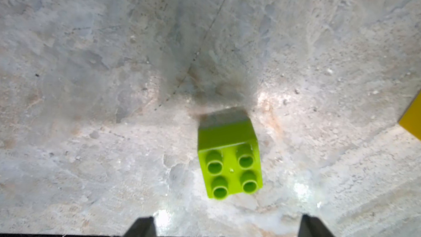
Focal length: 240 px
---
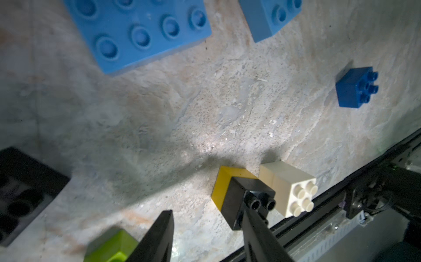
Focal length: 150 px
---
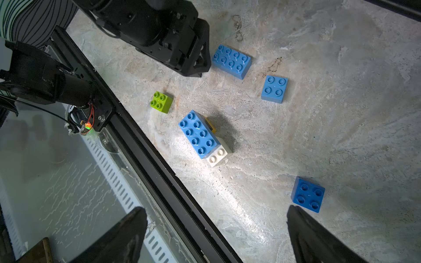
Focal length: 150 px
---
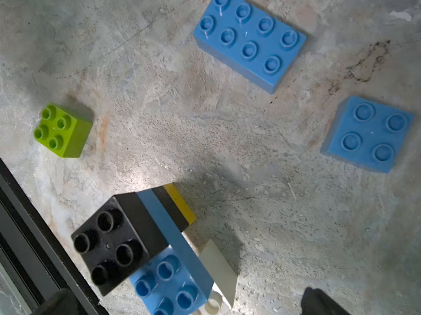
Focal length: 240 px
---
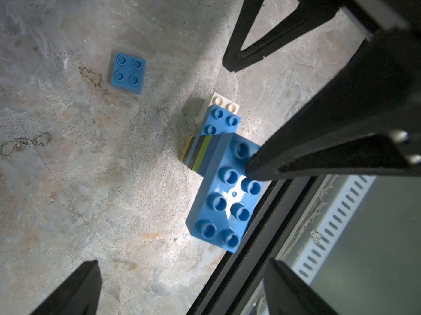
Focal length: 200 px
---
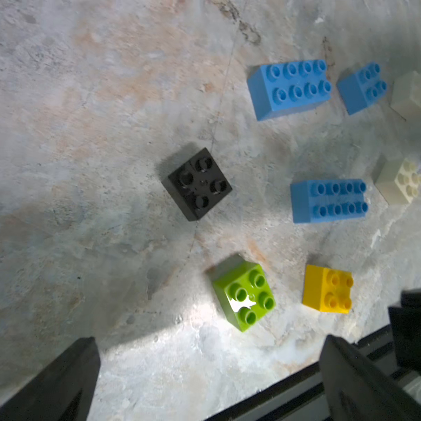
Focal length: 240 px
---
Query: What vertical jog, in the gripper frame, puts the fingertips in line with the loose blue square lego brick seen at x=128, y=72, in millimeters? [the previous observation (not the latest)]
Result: 65 millimetres up
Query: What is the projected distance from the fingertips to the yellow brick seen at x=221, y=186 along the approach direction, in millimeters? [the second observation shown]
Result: 32 millimetres
